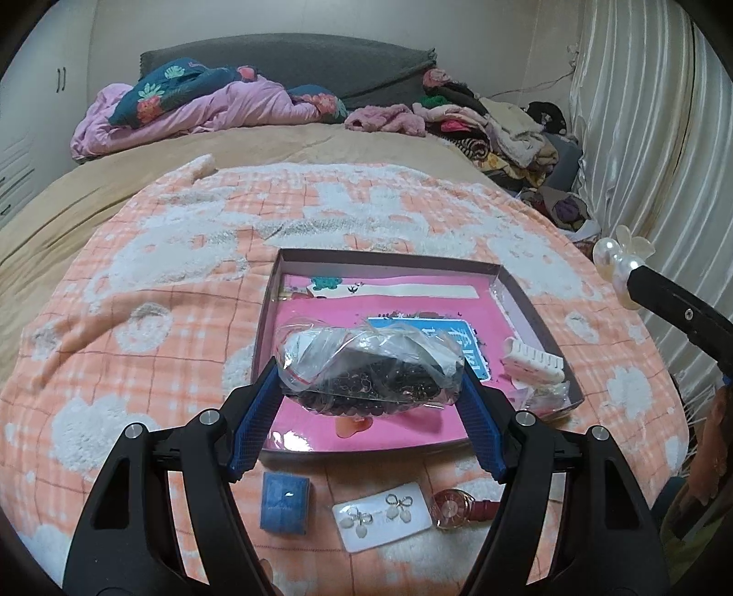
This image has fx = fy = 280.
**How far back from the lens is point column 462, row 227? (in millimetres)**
529 millimetres

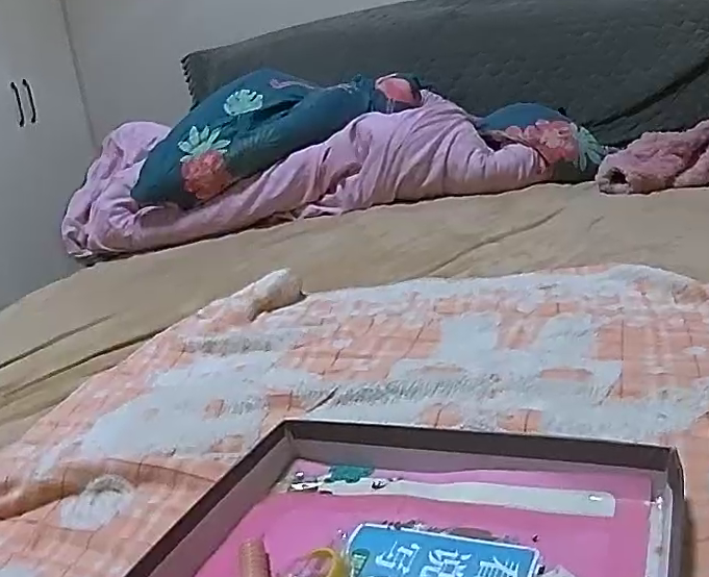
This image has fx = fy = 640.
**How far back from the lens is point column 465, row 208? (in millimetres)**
1442 millimetres

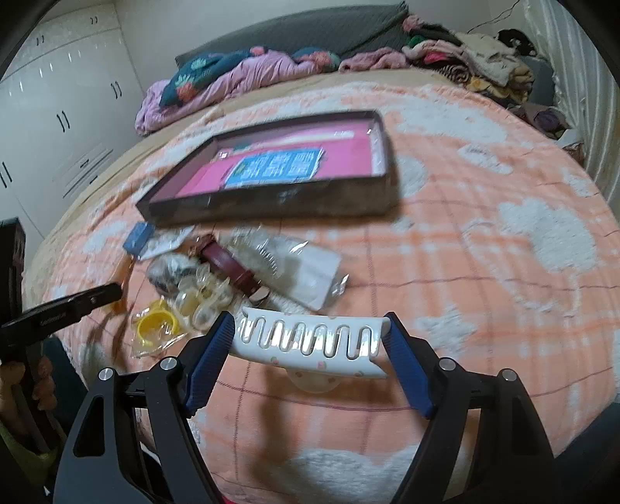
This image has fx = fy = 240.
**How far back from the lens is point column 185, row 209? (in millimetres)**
234 millimetres

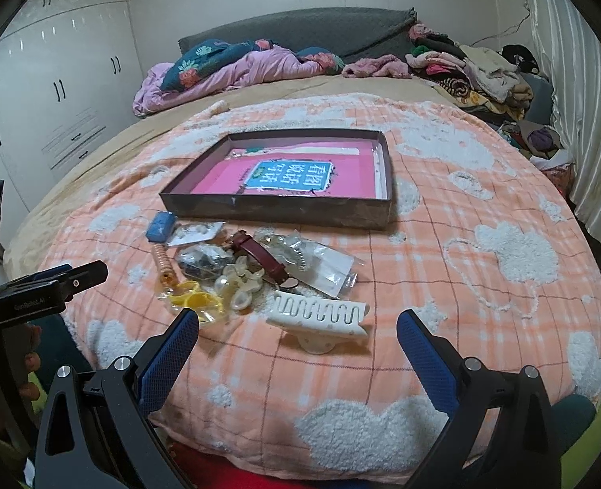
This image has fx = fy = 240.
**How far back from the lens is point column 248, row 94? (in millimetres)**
1043 millimetres

